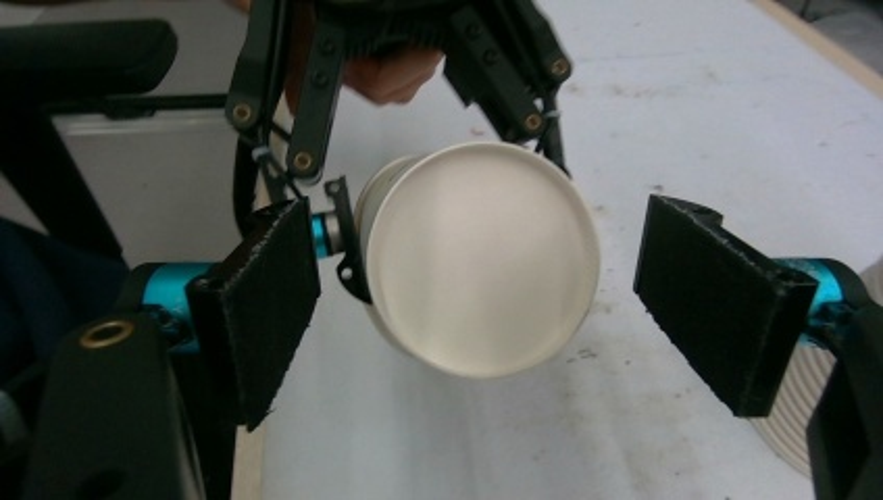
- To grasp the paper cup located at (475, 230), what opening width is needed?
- I'd put it at 48mm.
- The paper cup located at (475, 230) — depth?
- I'd estimate 95mm.
